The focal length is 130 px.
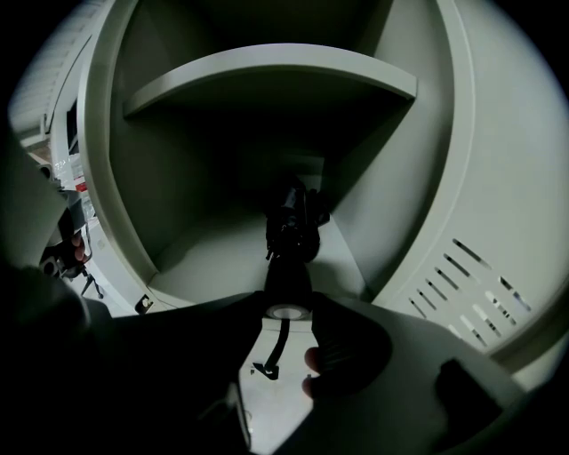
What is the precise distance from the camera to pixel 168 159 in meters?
0.145

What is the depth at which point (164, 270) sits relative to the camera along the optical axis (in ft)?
0.437

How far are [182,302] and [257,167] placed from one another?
1.358 ft

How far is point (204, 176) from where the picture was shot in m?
0.246

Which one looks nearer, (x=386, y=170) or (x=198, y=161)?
(x=386, y=170)

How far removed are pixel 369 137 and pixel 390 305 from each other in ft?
0.631

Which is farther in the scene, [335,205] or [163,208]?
[335,205]

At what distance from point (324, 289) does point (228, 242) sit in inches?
5.94

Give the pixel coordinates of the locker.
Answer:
(417,203)

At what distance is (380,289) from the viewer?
0.362 feet

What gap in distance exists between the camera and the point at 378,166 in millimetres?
127

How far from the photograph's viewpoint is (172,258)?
0.499ft

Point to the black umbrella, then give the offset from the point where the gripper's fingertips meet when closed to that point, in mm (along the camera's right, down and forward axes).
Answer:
[292, 227], offset (13, -52, 24)

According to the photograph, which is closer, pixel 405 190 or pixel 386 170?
pixel 405 190

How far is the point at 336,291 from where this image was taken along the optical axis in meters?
0.134

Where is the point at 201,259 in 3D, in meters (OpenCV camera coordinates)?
(-0.113, 0.044, 0.160)

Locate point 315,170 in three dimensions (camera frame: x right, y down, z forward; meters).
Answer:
(0.096, -0.184, 0.413)

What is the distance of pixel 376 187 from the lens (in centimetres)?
13.3

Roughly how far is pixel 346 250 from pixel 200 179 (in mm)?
300
